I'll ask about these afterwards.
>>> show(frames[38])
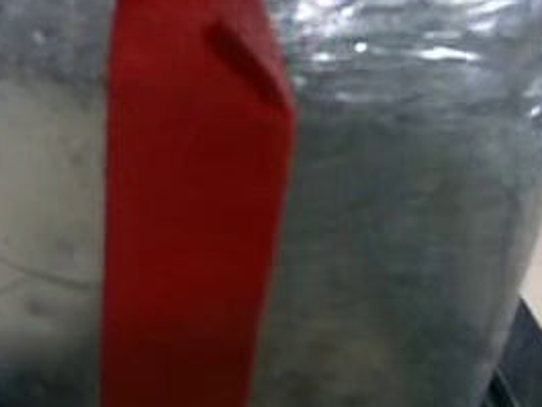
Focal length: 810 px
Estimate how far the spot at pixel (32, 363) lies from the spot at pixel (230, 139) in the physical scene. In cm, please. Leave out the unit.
2.2
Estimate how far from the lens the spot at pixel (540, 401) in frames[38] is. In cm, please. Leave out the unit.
6.7
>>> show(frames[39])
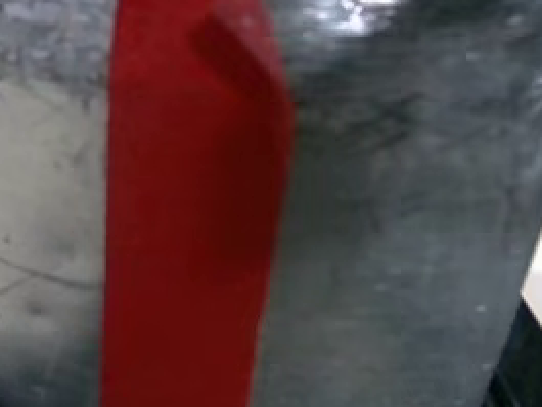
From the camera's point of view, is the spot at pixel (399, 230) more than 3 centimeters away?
yes
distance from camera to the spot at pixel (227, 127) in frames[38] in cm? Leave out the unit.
5.7
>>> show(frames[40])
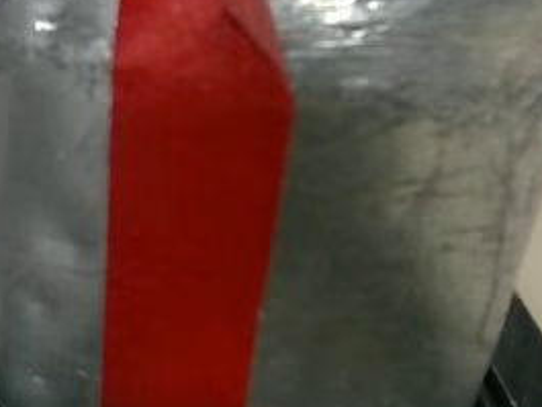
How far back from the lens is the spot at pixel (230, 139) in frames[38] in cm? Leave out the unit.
5.7
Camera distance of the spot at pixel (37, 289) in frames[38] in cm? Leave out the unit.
5.6
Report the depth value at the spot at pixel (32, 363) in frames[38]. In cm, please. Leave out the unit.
5.8
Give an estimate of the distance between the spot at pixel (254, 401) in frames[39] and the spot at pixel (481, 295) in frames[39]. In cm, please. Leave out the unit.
1.8
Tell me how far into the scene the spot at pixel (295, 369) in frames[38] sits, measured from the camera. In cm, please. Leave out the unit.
5.7
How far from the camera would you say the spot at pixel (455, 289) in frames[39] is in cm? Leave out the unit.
5.8
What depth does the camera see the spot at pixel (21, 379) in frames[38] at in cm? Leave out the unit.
6.0
